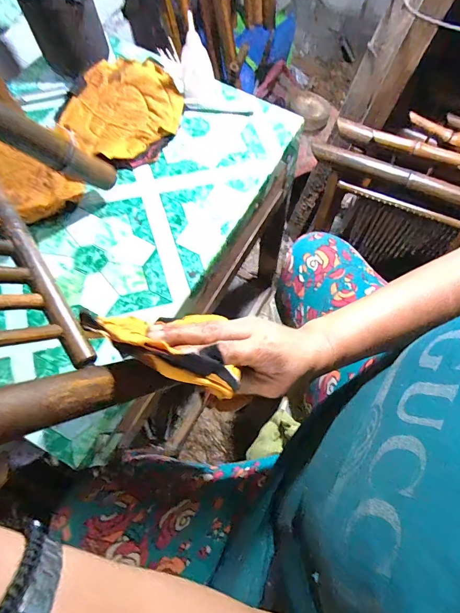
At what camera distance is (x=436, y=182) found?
57.8 centimetres

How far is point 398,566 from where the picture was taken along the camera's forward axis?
15.3 centimetres

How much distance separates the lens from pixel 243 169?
0.489 meters

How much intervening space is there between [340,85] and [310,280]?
1.132 meters

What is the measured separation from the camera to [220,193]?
18.70 inches

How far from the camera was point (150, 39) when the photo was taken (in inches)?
33.02

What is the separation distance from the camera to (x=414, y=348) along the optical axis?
10.13 inches

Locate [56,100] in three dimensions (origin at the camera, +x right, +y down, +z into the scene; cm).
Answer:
(-25.0, -29.6, 54.4)

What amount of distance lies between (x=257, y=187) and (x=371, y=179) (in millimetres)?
278

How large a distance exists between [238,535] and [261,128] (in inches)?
20.86

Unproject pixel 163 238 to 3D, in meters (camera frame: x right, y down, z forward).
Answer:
(-0.082, -0.084, 0.447)

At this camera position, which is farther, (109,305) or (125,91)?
(125,91)

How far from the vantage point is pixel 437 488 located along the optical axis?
0.167 m

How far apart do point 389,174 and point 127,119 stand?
0.435 meters

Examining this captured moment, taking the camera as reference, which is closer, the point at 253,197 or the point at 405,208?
the point at 253,197

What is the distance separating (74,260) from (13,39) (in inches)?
17.42

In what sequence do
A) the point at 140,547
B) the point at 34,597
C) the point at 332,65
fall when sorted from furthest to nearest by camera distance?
the point at 332,65
the point at 140,547
the point at 34,597

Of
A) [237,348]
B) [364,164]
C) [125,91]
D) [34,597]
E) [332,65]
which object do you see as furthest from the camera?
[332,65]

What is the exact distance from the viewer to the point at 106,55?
1.856 ft

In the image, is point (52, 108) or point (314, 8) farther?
point (314, 8)

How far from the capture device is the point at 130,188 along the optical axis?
479 millimetres

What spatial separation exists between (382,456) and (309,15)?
160.9 centimetres

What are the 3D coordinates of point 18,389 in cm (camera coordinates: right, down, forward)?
(-10.7, 4.3, 18.3)
